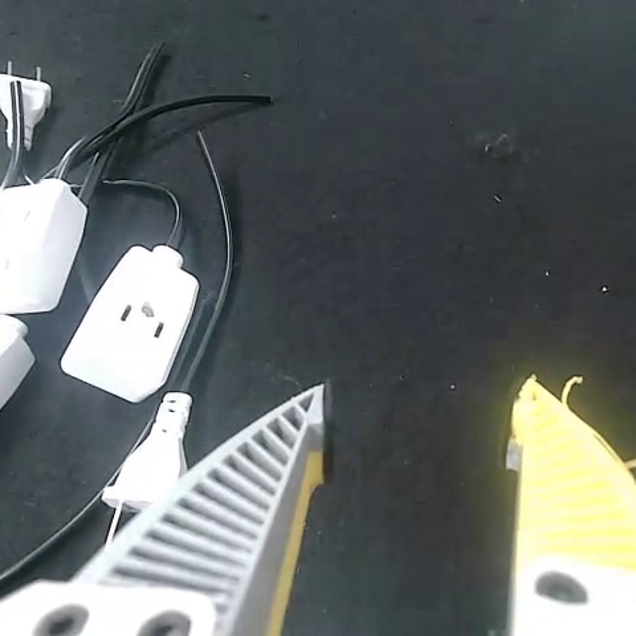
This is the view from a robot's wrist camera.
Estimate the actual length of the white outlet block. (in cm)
about 5.7 cm
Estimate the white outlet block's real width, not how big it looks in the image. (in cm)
about 3.2 cm
